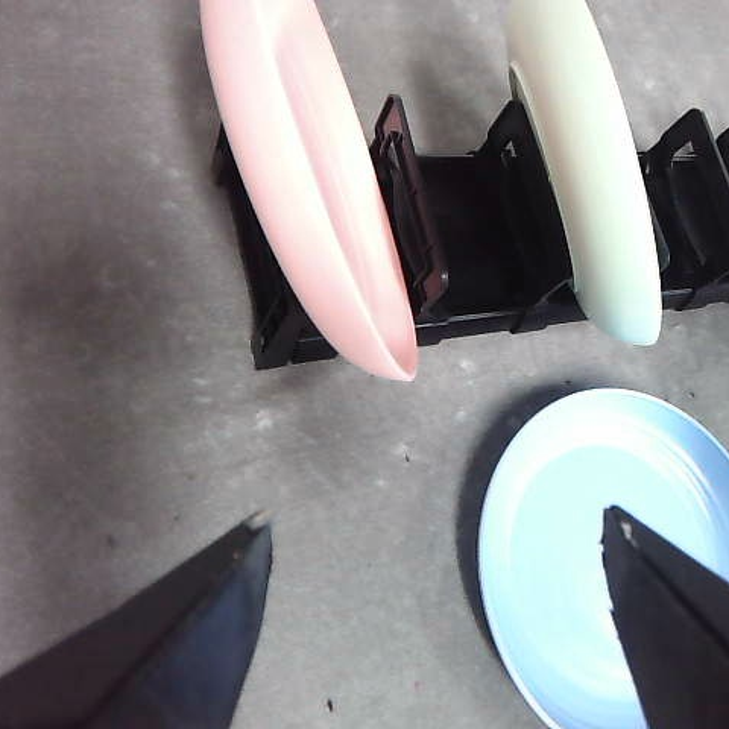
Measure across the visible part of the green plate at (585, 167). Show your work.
Physical span ≈ 4.0 cm
Edges: (550, 181), (636, 156)
Span in the image = √((636 - 550)² + (181 - 156)²) = 90 px
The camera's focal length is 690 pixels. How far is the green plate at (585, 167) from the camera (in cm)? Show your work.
Distance = focal length · physical span / span in the image = 690 · 4.0 / 90 = 30.7 cm
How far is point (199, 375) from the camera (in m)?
0.341
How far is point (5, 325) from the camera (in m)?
0.313
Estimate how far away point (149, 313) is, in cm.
34.1
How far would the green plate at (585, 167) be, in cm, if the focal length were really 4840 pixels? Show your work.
Distance = focal length · physical span / span in the image = 4840 · 4.0 / 90 = 215.1 cm
